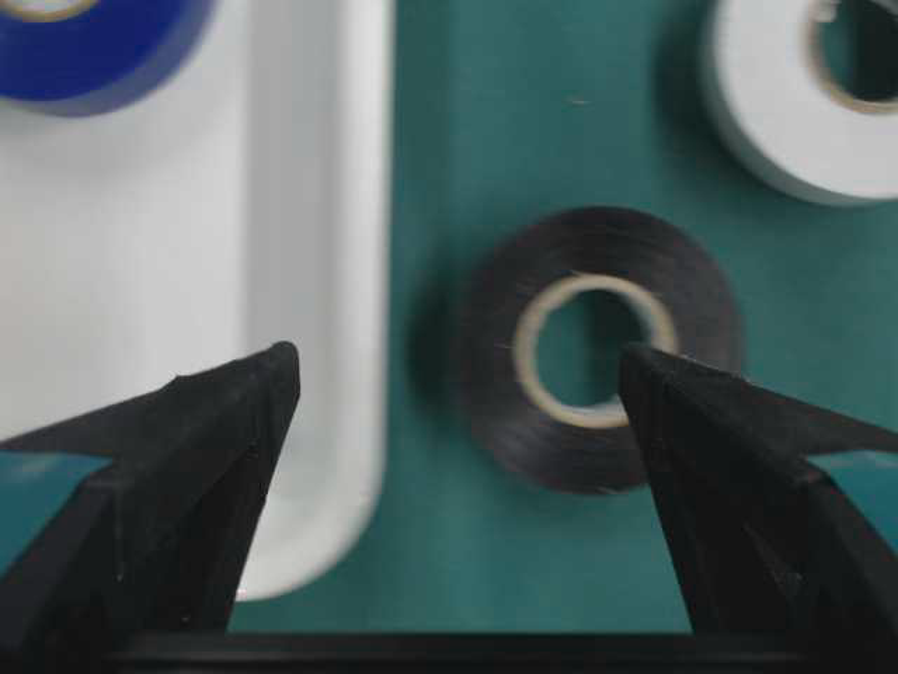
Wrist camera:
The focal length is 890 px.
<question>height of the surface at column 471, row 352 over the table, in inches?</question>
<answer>0.7 inches</answer>
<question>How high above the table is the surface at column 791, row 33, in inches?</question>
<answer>0.7 inches</answer>
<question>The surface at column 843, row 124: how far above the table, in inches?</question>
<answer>0.7 inches</answer>
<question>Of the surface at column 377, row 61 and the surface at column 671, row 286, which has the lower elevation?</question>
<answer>The surface at column 671, row 286</answer>
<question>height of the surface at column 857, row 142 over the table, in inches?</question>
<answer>0.7 inches</answer>
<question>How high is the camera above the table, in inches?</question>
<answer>9.1 inches</answer>
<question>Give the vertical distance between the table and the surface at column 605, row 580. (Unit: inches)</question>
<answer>0.0 inches</answer>
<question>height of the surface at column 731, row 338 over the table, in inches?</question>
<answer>0.7 inches</answer>
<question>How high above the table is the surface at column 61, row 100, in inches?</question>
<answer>0.8 inches</answer>
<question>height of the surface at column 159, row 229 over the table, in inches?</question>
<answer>0.0 inches</answer>
